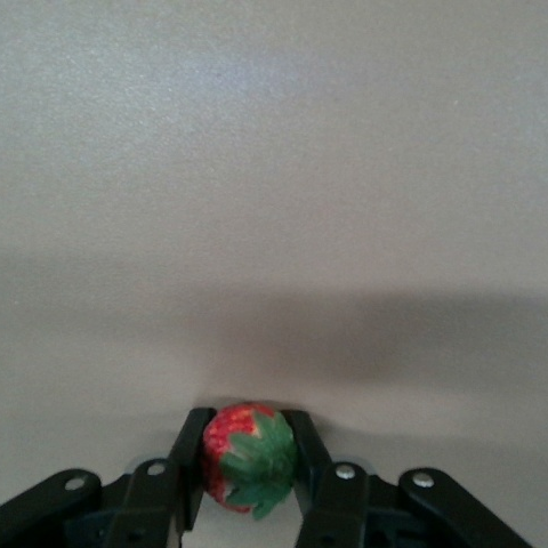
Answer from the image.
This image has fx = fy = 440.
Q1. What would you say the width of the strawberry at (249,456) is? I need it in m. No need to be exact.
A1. Around 0.03 metres across.

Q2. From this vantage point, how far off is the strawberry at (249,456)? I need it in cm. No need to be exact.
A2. It's about 13 centimetres away.

